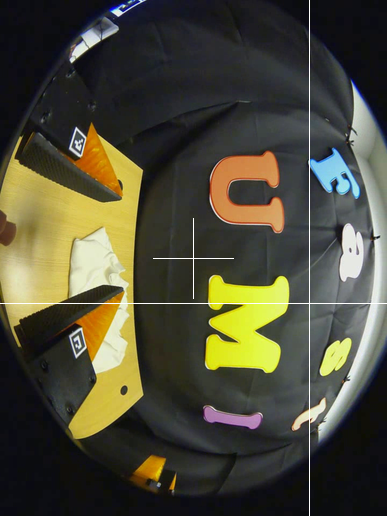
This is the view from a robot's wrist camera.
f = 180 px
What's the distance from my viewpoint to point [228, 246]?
614 millimeters
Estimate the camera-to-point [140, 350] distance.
697 millimeters
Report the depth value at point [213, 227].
627 millimeters
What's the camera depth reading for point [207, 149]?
614 millimeters
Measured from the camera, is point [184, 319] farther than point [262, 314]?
yes
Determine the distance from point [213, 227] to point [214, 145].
357 millimeters
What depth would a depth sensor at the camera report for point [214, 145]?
605 millimeters
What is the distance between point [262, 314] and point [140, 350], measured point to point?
625 millimeters
